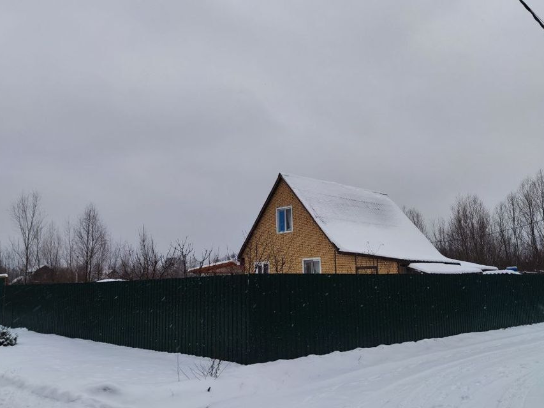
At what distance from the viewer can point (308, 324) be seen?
9429 mm

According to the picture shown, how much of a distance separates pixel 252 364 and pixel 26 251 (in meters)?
33.3

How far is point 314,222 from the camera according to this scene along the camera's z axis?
72.3ft

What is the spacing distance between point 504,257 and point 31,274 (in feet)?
138

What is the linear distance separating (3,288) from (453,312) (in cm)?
1630

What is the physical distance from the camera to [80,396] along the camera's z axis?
6.97 meters

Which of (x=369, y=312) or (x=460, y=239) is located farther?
(x=460, y=239)

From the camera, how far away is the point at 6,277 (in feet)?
59.2

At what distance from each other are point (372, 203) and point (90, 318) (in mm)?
18183

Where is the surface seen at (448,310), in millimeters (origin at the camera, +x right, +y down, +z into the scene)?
(5064, 3056, 13261)

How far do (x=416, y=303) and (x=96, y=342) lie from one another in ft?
28.5

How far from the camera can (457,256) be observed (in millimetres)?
46406

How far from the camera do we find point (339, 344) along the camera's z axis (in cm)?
1000

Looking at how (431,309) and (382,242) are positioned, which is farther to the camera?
(382,242)

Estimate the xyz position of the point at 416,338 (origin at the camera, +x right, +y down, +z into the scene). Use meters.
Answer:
(3.76, 3.52, 12.03)

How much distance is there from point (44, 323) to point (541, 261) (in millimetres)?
39895

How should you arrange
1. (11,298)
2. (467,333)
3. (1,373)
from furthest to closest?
1. (11,298)
2. (467,333)
3. (1,373)

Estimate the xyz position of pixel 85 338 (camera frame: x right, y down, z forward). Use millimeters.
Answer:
(-5341, 3841, 13306)

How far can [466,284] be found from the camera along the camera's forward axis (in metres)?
14.2

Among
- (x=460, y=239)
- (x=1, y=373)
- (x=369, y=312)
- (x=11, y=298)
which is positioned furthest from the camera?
(x=460, y=239)

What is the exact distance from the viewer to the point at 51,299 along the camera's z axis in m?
15.1

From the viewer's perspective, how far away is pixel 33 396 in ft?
24.3
